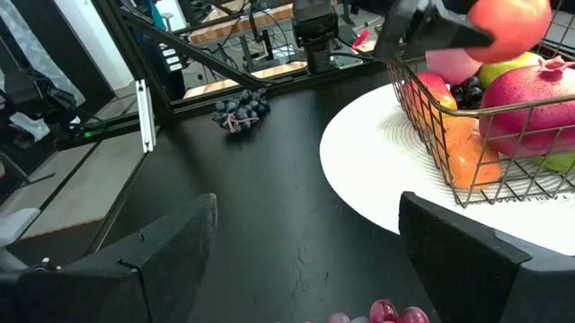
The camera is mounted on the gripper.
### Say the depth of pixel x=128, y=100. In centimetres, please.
345.9 centimetres

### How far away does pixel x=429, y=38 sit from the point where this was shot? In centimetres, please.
28.9 centimetres

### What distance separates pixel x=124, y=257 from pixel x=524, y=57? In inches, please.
18.4 inches

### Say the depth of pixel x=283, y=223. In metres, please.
0.330 metres

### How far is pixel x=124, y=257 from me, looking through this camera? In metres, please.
0.062 metres

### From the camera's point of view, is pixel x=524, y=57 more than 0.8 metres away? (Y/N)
N

